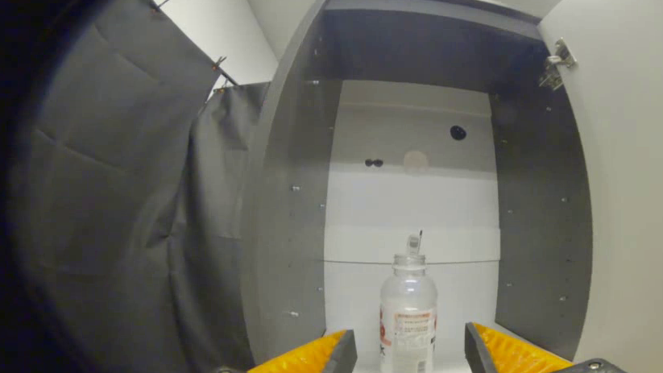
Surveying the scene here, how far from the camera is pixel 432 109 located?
18.56 inches

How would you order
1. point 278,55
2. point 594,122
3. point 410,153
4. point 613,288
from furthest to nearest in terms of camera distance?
point 278,55 > point 410,153 > point 594,122 > point 613,288

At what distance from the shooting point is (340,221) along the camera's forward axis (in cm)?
42.8

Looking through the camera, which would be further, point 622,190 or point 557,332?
point 557,332

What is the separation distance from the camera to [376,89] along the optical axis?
19.07 inches

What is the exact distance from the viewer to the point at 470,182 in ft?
1.44

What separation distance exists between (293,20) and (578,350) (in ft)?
10.26

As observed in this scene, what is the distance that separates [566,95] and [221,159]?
1.01 metres

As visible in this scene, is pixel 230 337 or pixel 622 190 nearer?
pixel 622 190

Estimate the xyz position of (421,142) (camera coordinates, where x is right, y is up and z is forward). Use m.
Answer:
(0.165, 0.096, 0.454)

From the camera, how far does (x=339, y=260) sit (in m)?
0.41

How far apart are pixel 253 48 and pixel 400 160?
2606mm

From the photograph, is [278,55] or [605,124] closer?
[605,124]

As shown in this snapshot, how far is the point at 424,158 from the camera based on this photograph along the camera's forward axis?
44.7cm

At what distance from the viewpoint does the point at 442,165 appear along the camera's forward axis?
1.461 ft

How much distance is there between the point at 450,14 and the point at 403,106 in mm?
228

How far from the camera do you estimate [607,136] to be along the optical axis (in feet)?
0.52

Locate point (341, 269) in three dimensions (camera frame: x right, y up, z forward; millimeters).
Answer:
(12, -156, 412)

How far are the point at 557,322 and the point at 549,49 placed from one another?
0.50 meters

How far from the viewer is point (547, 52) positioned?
0.26 m

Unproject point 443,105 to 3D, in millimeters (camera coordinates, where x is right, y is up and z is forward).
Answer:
(223, 197, 476)

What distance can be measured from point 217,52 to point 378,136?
202.4 cm

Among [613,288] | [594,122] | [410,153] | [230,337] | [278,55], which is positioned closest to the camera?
[613,288]
